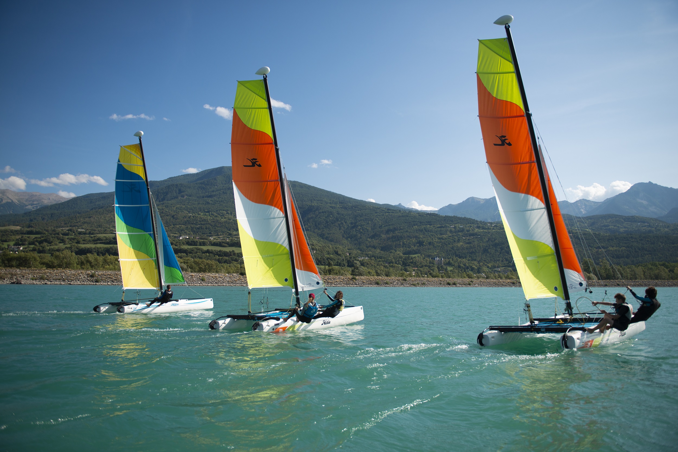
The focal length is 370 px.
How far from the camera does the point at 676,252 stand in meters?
78.8

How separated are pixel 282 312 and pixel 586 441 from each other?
11691 millimetres

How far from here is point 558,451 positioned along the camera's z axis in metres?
4.95

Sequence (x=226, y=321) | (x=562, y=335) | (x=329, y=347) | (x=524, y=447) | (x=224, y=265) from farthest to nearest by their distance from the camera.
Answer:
(x=224, y=265)
(x=226, y=321)
(x=329, y=347)
(x=562, y=335)
(x=524, y=447)

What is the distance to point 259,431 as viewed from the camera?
215 inches

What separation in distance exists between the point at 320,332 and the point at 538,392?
8.77 meters

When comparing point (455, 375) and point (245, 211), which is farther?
point (245, 211)

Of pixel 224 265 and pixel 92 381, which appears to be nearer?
pixel 92 381

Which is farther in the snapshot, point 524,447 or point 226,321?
point 226,321

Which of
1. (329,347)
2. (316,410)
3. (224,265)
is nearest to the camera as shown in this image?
(316,410)

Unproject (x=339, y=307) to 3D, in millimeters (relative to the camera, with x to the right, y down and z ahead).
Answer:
(17, 3430, 15406)

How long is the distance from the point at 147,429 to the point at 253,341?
22.9 ft

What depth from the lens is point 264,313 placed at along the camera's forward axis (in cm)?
1517

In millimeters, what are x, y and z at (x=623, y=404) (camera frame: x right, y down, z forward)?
(5179, 3256, 6695)

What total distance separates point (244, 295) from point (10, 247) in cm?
6365

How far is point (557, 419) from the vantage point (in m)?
5.96

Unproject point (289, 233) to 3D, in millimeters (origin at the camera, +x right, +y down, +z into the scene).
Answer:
(-1975, 321, 14734)

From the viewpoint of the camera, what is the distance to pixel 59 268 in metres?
50.3

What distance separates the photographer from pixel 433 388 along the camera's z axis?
7680 mm

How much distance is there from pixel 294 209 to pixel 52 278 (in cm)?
4134

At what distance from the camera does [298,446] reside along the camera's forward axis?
5.03m

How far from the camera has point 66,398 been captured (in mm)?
6703

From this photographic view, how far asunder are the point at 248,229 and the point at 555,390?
37.2 ft
